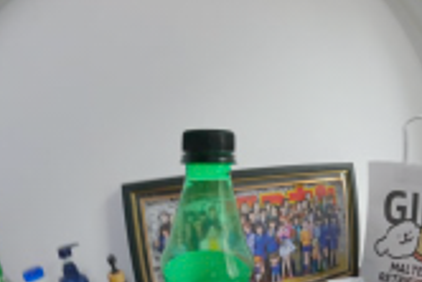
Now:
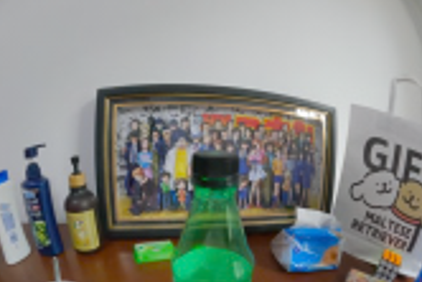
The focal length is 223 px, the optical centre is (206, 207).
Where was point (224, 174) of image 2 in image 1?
moved
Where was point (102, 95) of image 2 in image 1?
[127, 190]
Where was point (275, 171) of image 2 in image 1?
[303, 241]
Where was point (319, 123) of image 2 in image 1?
[339, 182]
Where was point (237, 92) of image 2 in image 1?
[259, 172]
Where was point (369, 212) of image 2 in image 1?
[394, 263]
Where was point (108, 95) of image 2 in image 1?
[132, 190]
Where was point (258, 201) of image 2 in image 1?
[290, 273]
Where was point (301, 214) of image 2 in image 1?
out of view
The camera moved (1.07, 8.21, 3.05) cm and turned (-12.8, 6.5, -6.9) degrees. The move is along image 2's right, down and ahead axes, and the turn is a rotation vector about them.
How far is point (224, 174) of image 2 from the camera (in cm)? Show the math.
In image 1: it moved, so can't triangulate
Depth by eye ≈ 13.3 cm
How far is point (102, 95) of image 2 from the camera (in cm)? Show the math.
In image 1: (127, 190)
Lens distortion: too large to triangulate
Depth by eye ≈ 40.9 cm
